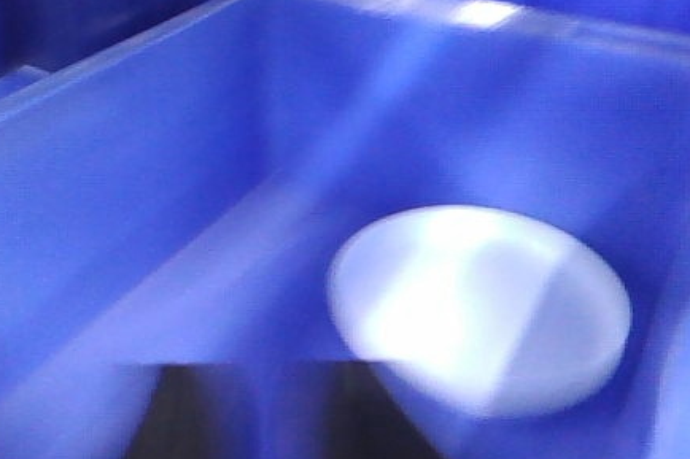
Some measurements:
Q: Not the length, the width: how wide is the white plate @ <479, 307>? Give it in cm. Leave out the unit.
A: 17.3
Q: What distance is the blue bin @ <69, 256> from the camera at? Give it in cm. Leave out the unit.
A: 47.4
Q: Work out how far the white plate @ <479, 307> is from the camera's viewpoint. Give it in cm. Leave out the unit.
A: 50.2
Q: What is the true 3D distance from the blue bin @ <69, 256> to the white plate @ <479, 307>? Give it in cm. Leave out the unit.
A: 25.8
